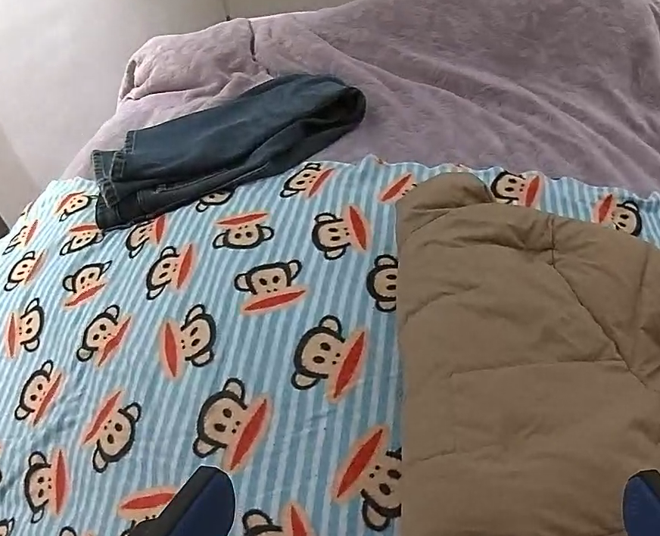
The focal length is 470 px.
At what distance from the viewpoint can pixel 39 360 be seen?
0.509 metres

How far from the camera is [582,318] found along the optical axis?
308mm

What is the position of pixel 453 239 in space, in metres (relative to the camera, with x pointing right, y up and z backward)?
(0.106, 0.026, -0.394)

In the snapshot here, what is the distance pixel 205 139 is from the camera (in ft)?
2.363

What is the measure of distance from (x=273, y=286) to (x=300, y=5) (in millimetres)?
2483

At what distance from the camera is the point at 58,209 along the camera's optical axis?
2.320ft

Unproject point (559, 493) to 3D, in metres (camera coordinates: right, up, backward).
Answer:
(0.133, -0.132, -0.227)

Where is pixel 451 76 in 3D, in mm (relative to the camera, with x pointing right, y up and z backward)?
(213, 372, -819)

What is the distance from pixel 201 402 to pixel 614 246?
0.403 meters

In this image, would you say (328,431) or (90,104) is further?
(90,104)

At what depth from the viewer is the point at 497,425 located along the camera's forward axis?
27.3 centimetres

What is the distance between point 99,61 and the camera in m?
1.714

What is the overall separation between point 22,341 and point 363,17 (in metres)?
0.867

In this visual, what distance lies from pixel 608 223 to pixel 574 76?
0.400 meters

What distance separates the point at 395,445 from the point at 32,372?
457 mm

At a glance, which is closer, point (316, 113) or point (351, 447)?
point (351, 447)

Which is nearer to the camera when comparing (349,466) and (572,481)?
(572,481)

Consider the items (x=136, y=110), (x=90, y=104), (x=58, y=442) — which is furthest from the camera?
(x=90, y=104)

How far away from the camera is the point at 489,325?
1.061 ft

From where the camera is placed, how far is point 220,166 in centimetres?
68.6

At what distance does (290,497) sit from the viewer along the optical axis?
0.358 m

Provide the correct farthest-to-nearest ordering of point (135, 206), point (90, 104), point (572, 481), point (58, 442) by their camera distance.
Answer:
point (90, 104), point (135, 206), point (58, 442), point (572, 481)

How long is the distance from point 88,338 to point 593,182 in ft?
2.329
